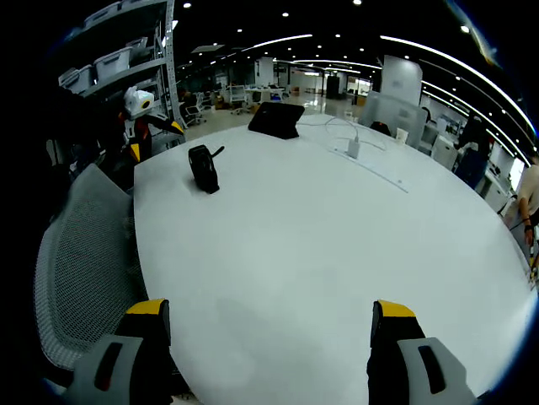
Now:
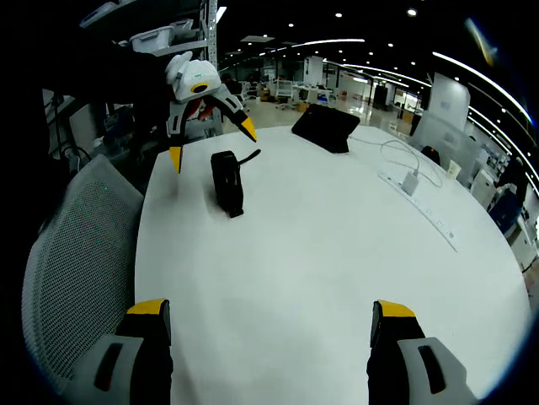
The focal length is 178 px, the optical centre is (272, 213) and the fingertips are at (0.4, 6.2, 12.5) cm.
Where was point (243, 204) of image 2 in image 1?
[218, 184]
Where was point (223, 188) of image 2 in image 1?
[200, 174]
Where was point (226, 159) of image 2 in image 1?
[201, 149]
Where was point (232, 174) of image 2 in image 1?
[207, 159]
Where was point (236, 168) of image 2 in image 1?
[209, 156]
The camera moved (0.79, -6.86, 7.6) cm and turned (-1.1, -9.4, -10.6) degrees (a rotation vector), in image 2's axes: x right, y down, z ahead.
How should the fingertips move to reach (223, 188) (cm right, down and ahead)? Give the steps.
Match in image 1: (200, 174)
Lens distortion: too large to triangulate
Depth by eye ~ 28.1 cm
Right of the camera ~ -8.0 cm
Down from the camera ~ -4.0 cm
From the fingertips = (right, down, depth) - fingertips = (-8.0, -4.0, 28.1) - (0.4, 6.2, 12.5) = (-8.4, -10.2, 15.6) cm
Between the fingers? no
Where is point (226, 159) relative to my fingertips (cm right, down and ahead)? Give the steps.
Match in image 1: (201, 149)
Lens distortion: too large to triangulate
Depth by eye ~ 27.1 cm
Right of the camera ~ -7.3 cm
Down from the camera ~ -8.7 cm
From the fingertips = (right, down, depth) - fingertips = (-7.3, -8.7, 27.1) - (0.4, 6.2, 12.5) = (-7.7, -14.9, 14.6) cm
Between the fingers? no
